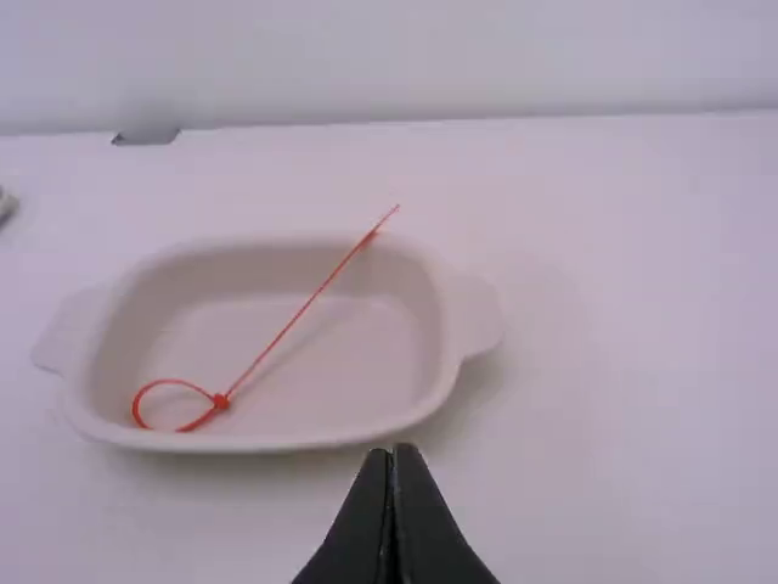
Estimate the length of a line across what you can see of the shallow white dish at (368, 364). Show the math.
Actual size ≈ 24.0 cm
Edges: (33, 359), (500, 333)
Size in pixels = sqrt((500 - 33)^2 + (359 - 333)^2) = 468 px
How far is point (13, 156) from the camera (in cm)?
47.6
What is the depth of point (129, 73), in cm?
48.7
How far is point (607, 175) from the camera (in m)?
0.427
